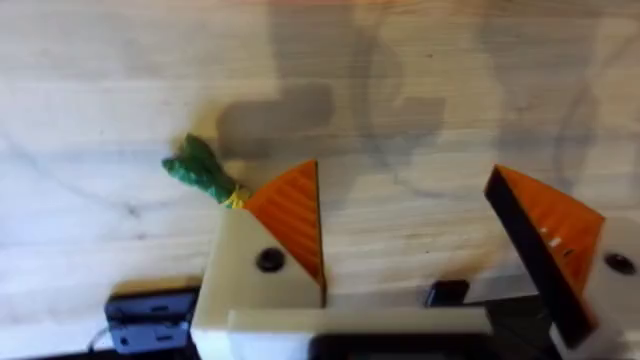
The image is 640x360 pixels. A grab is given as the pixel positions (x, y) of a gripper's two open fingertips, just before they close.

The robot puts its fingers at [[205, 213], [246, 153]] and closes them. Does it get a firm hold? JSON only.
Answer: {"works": true}

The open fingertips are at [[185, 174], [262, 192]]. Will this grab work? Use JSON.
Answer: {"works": false, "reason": "finger_hits_object"}

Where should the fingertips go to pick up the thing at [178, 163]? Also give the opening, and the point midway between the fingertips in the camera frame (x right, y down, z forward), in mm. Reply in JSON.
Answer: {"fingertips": [[189, 195], [232, 150]], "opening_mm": 47, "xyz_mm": [-79, -8, 268]}

